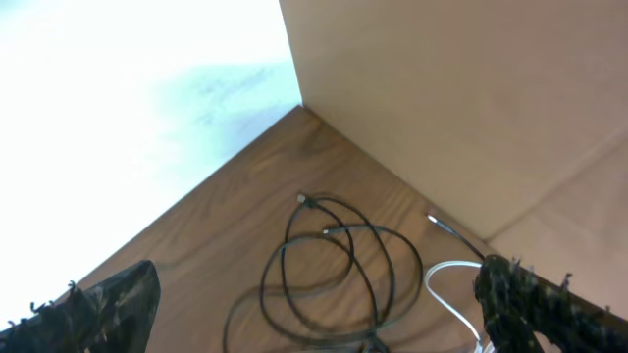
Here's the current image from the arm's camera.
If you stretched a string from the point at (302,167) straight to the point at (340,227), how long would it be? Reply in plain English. The point at (302,167) and the point at (340,227) are 13.3 cm apart.
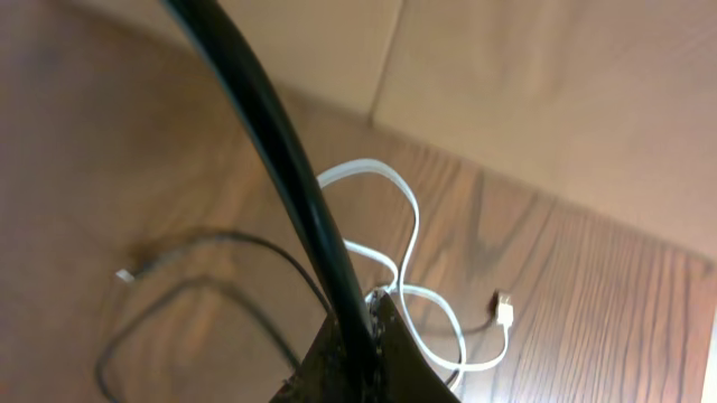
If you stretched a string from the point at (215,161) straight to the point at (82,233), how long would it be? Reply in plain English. The point at (215,161) and the point at (82,233) are 13.4 cm apart.
